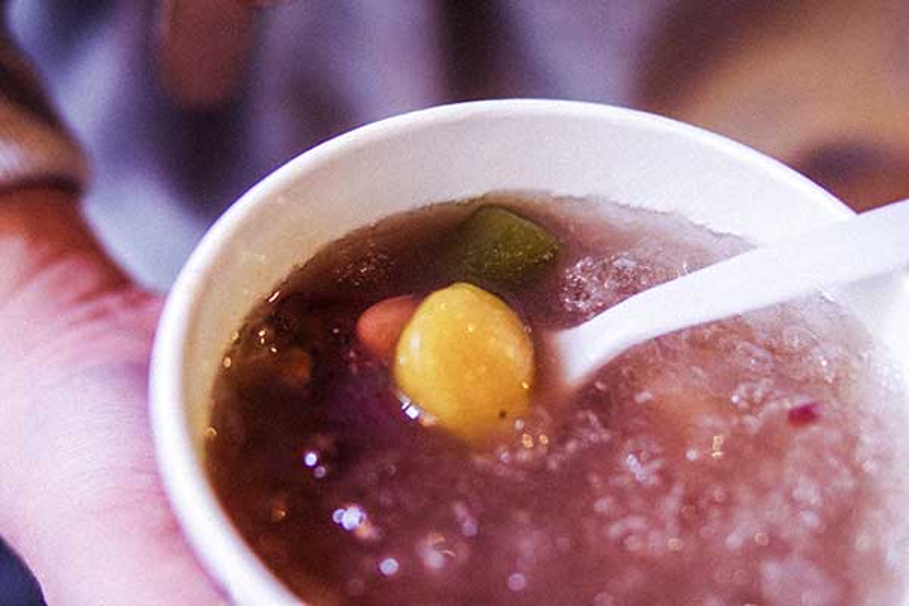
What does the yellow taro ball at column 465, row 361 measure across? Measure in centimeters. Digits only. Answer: 1.9
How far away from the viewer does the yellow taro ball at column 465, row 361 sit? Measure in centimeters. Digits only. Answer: 22.0
